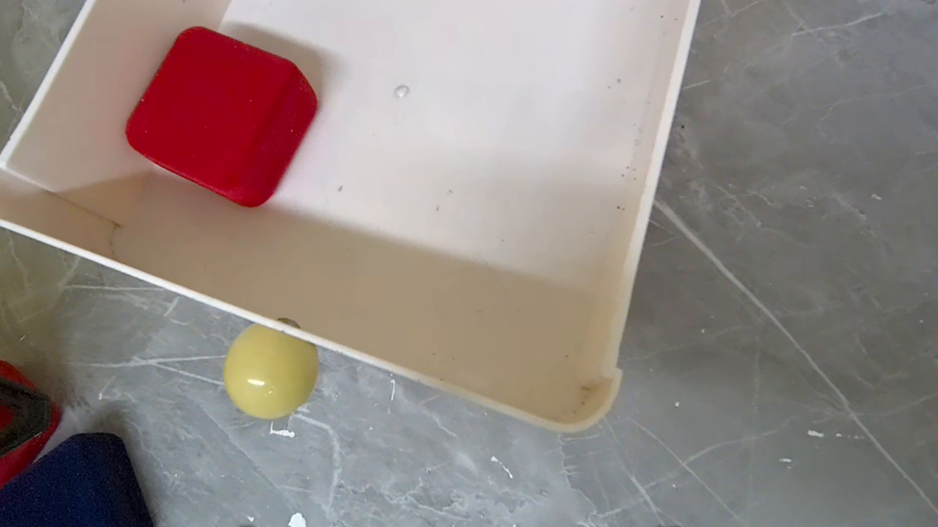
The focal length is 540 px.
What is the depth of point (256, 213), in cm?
21.6
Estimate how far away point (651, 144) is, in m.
0.158
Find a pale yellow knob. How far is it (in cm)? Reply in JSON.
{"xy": [274, 363], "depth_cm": 16.7}
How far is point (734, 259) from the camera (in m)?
0.266
